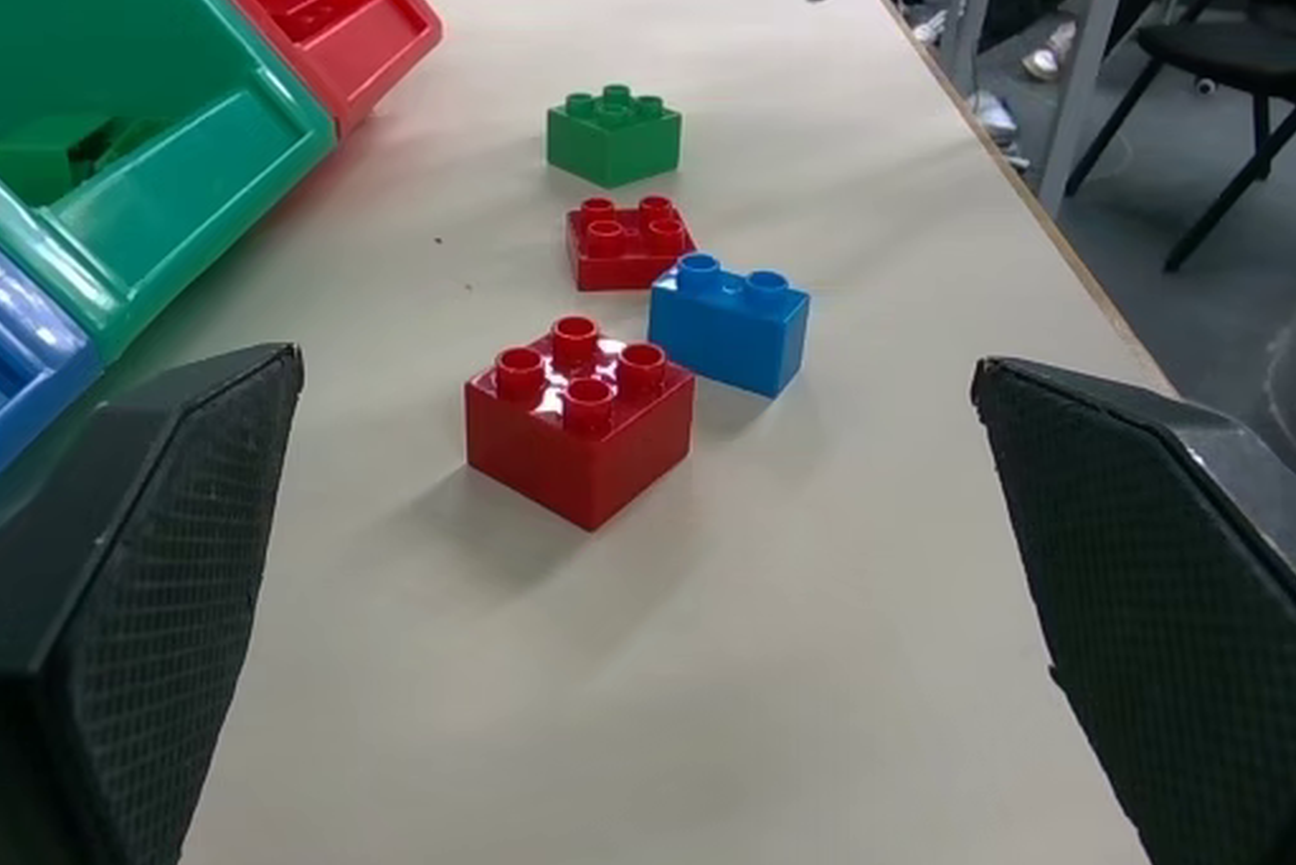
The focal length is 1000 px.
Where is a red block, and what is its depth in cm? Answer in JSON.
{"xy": [579, 414], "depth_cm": 18.1}
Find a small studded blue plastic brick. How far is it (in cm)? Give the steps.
Pixel: (726, 325)
Edge pixels: (652, 298), (803, 344)
Size in pixels = √((803 - 652)² + (344 - 298)²) = 158 px
True size ≈ 3.6 cm
Depth = focal length × true size / size in pixels = 1000 × 3.6 / 158 = 22.8 cm
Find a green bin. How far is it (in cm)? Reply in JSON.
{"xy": [95, 105], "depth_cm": 28.7}
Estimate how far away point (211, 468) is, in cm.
7.7
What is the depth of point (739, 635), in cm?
16.4
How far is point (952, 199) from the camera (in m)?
0.322
